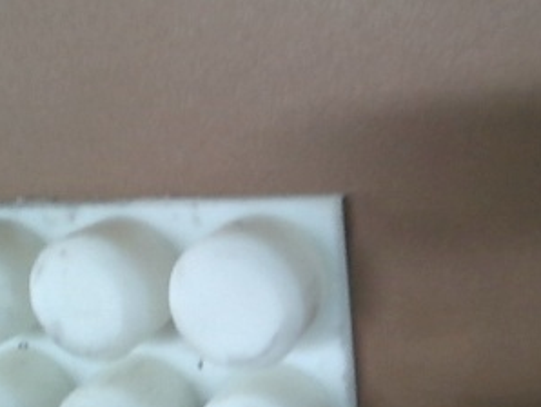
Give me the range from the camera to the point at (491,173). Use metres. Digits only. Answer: 0.132
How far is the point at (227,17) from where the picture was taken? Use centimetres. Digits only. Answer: 14.3
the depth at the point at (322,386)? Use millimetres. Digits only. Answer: 149
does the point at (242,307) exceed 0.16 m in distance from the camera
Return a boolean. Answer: False
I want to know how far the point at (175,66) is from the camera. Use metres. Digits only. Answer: 0.149
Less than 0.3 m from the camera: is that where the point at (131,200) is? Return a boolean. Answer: True
